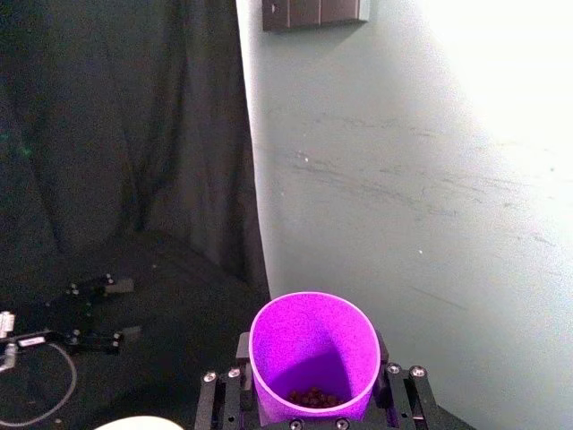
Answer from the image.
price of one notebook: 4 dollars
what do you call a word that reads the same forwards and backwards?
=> a palindrome
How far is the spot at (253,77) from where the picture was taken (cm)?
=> 92.1 centimetres.
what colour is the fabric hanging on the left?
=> the fabric on the left is black.
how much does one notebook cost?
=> one notebook costs 4 dollars.
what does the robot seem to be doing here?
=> it seems to be holding a container with some small bits in it, maybe to pour them out.
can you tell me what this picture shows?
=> a gripper holds a bright purple cup with small dark reddish pieces inside, in front of a scuffed pale wall and a black curtain, with another gripper-like device off to the left.
